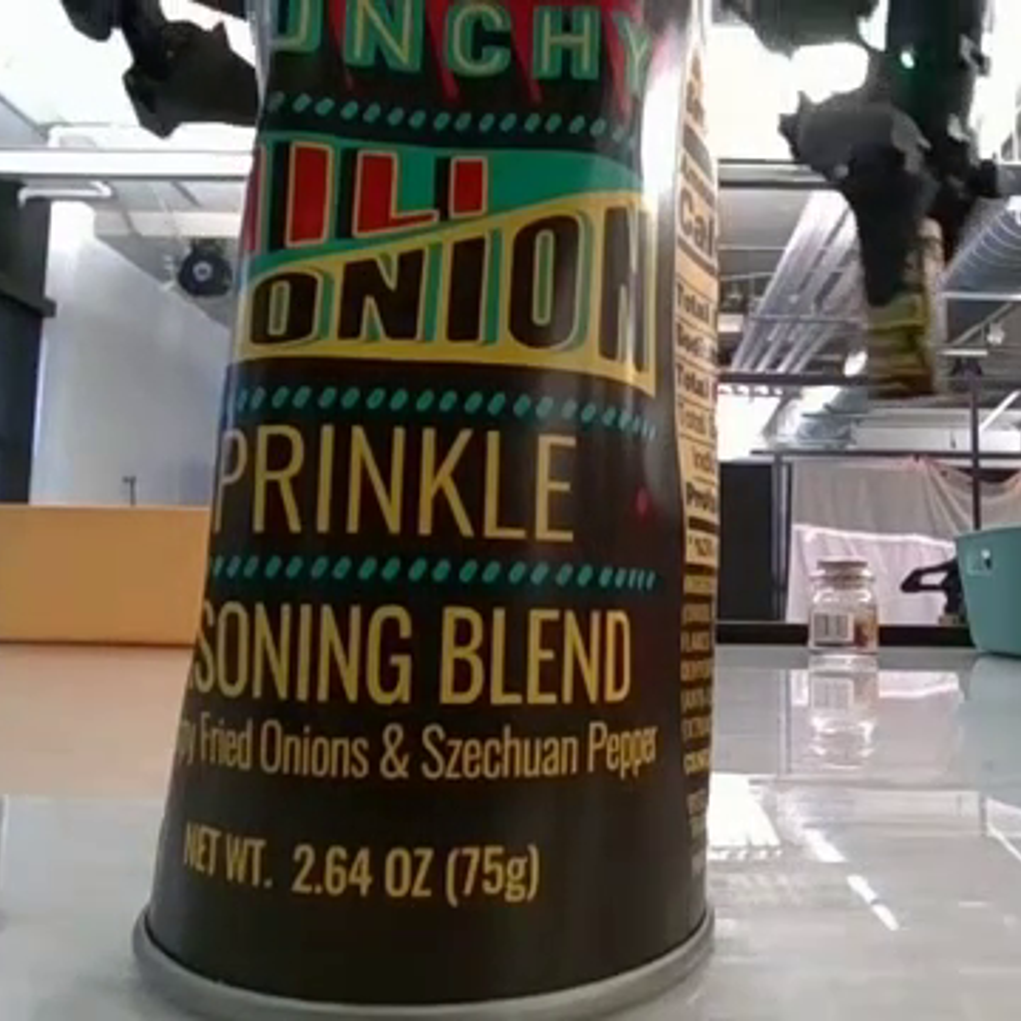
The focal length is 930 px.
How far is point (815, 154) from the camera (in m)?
0.49
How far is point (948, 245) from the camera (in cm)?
56.6
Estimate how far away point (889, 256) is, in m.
0.53
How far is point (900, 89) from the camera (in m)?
0.52
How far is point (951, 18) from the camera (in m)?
0.51
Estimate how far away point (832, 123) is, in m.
0.48
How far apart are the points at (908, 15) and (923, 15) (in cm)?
0.8
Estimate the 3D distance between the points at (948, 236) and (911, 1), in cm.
13.3
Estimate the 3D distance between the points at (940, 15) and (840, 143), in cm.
10.5
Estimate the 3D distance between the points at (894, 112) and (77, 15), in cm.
38.7
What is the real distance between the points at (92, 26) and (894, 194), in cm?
41.3
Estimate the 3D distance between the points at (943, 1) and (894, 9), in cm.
2.7
